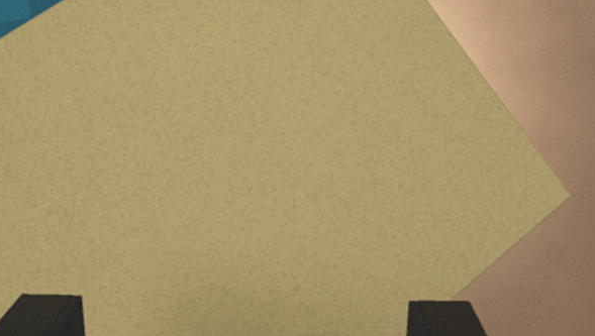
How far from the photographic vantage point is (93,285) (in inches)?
6.55

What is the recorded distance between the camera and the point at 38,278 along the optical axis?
0.16 meters

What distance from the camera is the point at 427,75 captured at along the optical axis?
190mm

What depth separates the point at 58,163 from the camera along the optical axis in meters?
0.17

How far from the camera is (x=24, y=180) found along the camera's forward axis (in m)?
0.17

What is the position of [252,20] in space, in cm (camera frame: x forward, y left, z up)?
(18.2, 1.3, 4.2)

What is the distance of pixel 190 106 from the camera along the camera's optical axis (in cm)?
17.6

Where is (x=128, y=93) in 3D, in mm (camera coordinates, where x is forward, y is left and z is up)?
(173, 46, 20)

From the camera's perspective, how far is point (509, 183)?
191 mm

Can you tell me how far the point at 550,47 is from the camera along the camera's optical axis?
26.0cm

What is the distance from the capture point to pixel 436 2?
9.95 inches
